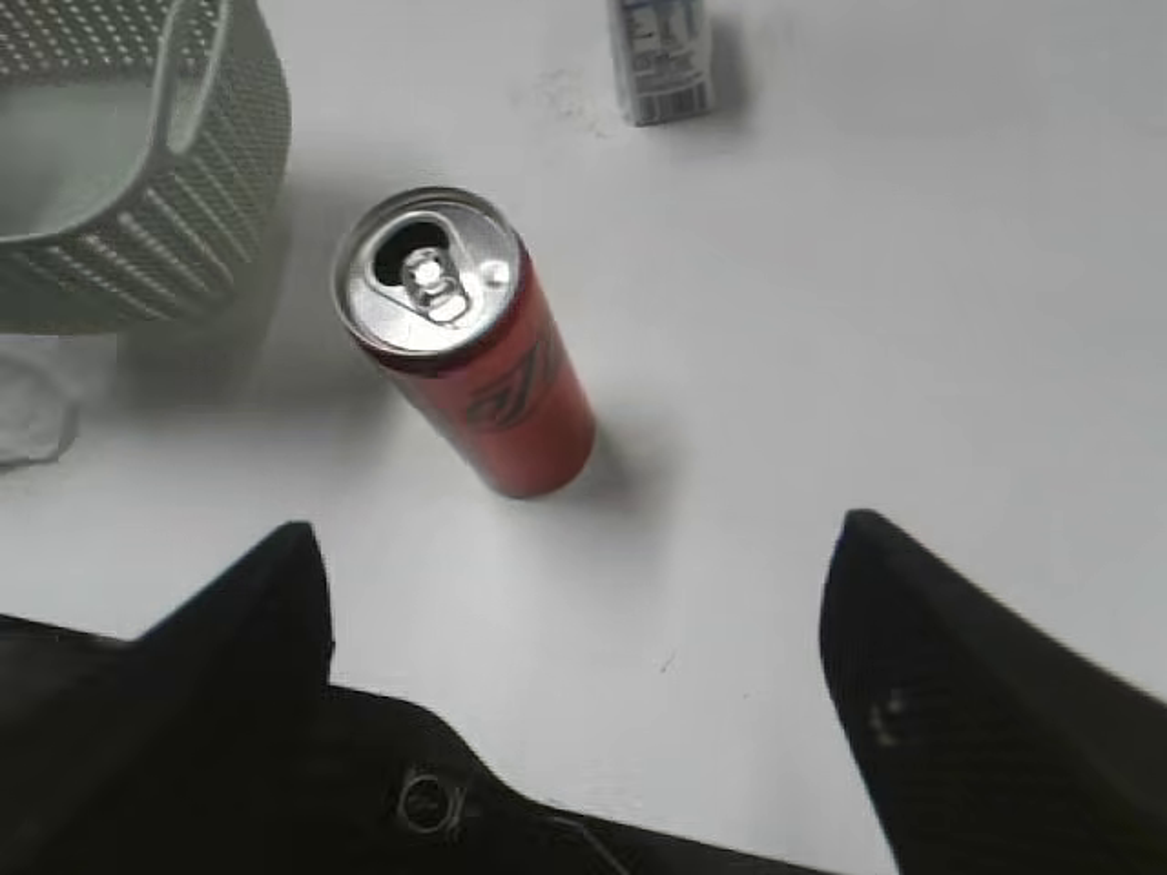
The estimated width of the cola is 2 inches.
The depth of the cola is 10 inches.
